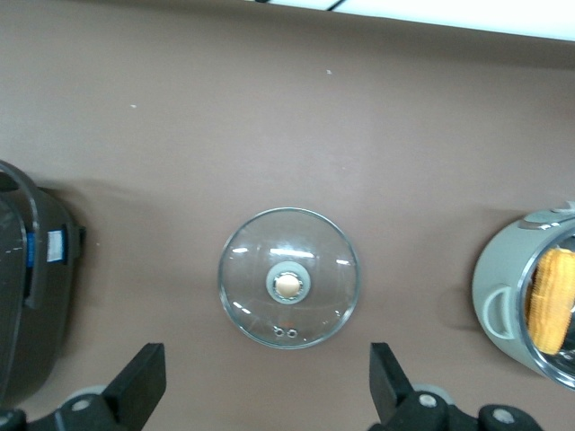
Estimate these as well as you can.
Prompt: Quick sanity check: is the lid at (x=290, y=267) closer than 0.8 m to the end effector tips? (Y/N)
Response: Y

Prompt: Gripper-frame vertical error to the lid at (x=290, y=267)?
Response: 0.054 m down

